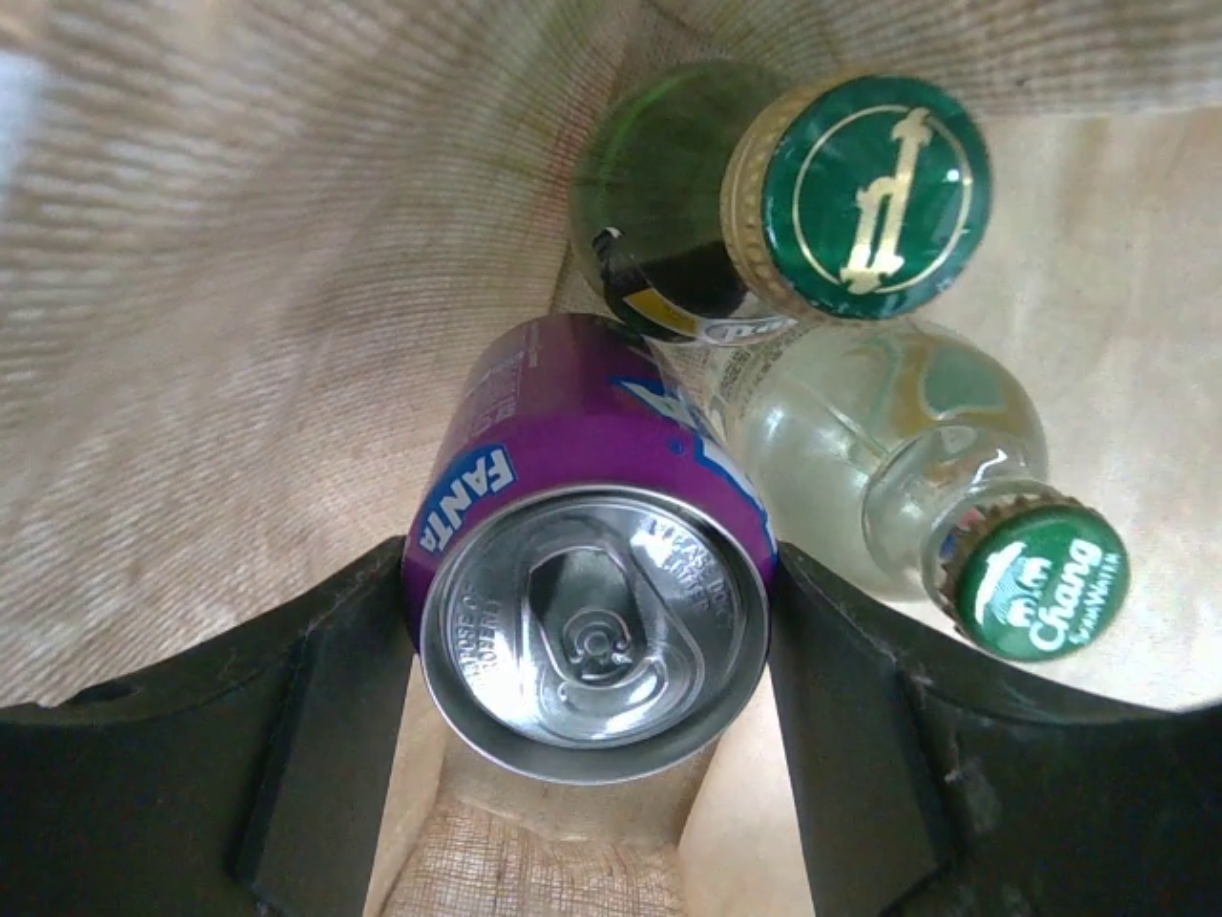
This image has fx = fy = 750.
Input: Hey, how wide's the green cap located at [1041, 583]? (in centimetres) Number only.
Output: 2.6
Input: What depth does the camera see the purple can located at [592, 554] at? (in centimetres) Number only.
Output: 11.6
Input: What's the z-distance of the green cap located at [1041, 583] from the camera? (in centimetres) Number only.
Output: 11.1
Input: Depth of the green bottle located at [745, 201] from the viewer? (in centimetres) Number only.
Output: 8.0
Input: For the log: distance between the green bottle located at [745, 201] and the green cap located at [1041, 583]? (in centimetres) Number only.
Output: 7.5
